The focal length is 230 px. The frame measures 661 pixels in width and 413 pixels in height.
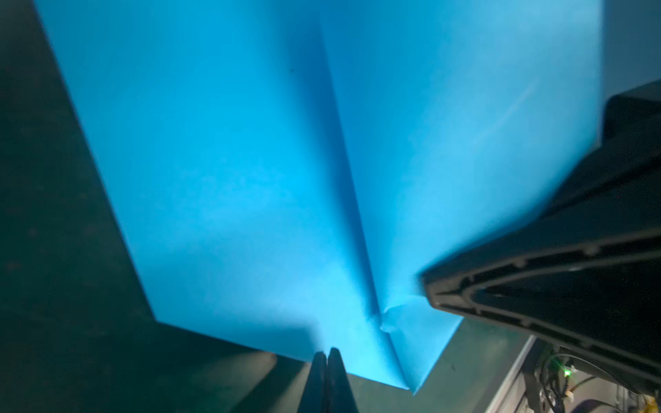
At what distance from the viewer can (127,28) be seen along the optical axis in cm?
5.7

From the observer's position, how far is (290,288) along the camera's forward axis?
0.299 ft

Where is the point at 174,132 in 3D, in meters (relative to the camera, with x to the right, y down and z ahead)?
(-0.042, -0.021, 0.063)

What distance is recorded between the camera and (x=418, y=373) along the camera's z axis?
0.130 metres

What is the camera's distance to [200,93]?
6.3cm

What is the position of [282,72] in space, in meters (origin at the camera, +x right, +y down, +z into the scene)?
(-0.014, -0.039, 0.069)

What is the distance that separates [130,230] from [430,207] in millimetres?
93

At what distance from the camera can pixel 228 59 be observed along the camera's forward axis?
0.064m

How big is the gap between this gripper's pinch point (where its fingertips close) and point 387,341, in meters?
0.046

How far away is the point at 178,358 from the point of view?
0.078 metres

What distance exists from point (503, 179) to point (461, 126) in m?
0.022

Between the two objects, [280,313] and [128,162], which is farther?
[280,313]

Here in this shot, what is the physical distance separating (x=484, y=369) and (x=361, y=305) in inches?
6.22

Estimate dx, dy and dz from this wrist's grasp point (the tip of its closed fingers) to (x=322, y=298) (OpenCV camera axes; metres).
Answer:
(-0.002, -0.017, 0.005)

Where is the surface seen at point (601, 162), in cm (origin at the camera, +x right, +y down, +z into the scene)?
(7.5, -1.3, 6.3)

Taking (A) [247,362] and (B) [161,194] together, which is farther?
(A) [247,362]

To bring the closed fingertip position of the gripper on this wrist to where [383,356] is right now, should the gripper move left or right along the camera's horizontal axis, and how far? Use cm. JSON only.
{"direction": "right", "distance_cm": 3.0}

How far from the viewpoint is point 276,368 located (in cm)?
9.7

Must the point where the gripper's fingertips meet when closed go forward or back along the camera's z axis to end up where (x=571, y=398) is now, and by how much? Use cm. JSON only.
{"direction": "forward", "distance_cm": 15.2}

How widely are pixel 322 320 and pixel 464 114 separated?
0.291ft

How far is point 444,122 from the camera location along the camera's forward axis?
0.067 metres

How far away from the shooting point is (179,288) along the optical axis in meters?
0.074

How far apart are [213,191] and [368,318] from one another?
0.090 metres
